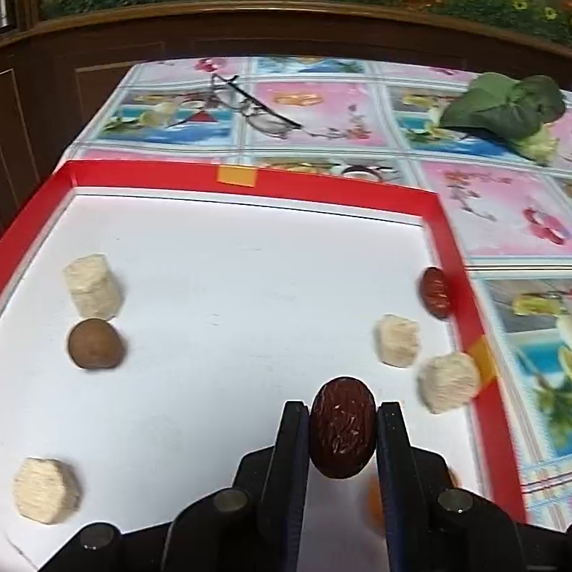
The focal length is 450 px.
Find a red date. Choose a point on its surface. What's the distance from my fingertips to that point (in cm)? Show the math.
Where the fingertips would meet: pixel (340, 416), depth ≈ 13.1 cm
Red date: pixel (342, 426), depth ≈ 11.2 cm
Forward = object depth - fingertip depth = 11.2 - 13.1 = -1.9 cm
Right of the fingertips ≈ 0.1 cm
Down from the fingertips ≈ -0.2 cm
Straight-line distance = √(forward² + right² + down²) = √((-1.9)² + 0.1² + (-0.2)²) = 1.9 cm
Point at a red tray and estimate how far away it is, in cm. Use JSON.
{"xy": [174, 175], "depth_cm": 25.9}
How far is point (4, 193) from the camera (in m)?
1.033
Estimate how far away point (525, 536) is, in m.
0.068
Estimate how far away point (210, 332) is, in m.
0.202
